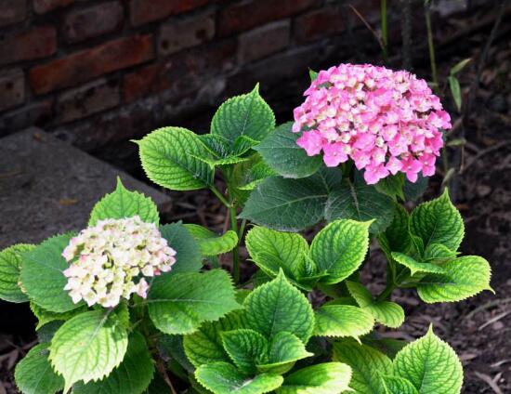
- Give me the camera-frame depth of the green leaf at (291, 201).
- About 1.51 m.
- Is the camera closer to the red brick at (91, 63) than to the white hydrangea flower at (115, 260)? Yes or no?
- No.
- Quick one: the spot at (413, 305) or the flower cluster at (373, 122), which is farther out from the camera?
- The spot at (413, 305).
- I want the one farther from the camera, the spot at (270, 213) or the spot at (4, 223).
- The spot at (4, 223).
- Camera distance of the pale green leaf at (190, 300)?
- About 1.35 m.
